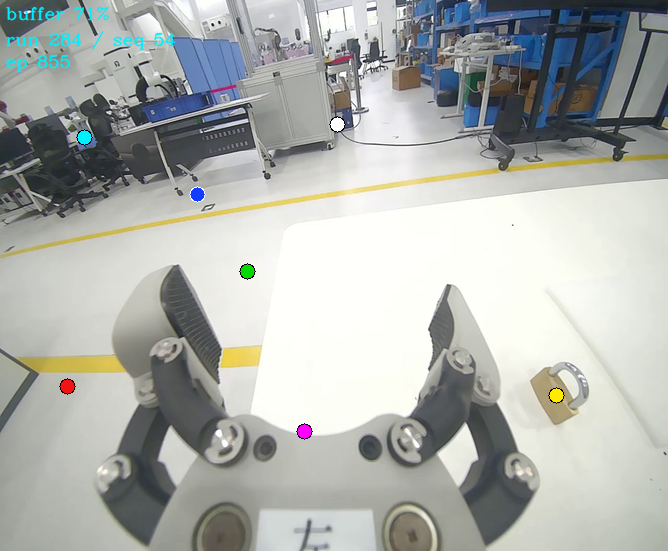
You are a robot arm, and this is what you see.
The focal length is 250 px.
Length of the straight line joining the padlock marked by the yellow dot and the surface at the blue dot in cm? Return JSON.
{"value_cm": 326}
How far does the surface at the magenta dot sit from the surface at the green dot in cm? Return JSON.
{"value_cm": 152}
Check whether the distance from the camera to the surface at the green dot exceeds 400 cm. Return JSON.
{"value": false}
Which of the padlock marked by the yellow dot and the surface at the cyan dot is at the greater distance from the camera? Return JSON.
{"value": "surface at the cyan dot"}
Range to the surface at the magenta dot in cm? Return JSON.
{"value_cm": 25}
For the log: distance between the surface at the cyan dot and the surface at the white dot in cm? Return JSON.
{"value_cm": 394}
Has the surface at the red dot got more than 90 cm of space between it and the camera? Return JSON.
{"value": true}
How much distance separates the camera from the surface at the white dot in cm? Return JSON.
{"value_cm": 348}
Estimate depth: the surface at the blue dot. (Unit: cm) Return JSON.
{"value_cm": 281}
